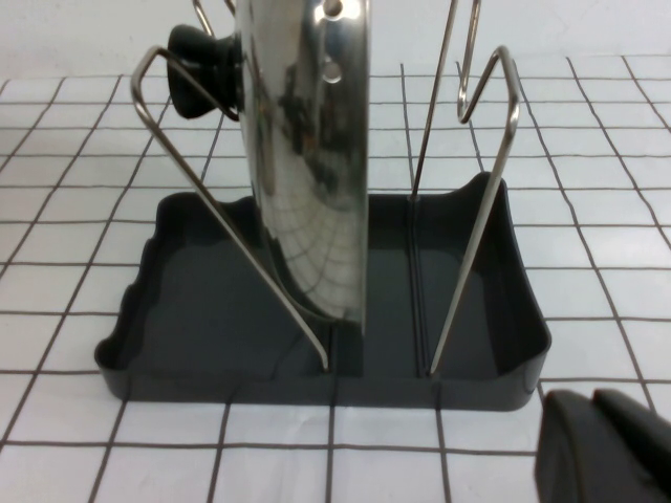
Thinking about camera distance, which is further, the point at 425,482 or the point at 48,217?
the point at 48,217

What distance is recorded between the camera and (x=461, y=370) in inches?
12.83

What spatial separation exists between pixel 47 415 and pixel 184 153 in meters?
0.236

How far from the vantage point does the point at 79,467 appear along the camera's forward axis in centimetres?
28.9

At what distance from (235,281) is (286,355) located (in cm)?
6.4

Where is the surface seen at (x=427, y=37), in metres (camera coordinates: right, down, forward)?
(0.083, -0.202, 0.565)

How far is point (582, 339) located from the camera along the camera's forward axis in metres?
0.348

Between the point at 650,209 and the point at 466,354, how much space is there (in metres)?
0.195

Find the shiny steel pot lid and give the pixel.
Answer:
[309,157]

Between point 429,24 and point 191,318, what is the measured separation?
0.354m

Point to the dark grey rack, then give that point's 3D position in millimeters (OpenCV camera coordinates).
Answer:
(211, 351), at (-65, 46, 336)

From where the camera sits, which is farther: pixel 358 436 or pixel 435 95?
pixel 435 95

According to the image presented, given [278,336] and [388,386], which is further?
[278,336]

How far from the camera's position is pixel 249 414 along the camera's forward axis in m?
0.309

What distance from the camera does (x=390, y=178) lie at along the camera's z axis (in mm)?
455

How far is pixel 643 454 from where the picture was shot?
9.3 centimetres

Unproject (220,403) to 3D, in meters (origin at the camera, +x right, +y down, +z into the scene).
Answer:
(-0.055, 0.068, 0.313)

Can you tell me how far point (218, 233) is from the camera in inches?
15.94

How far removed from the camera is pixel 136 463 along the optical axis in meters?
0.290
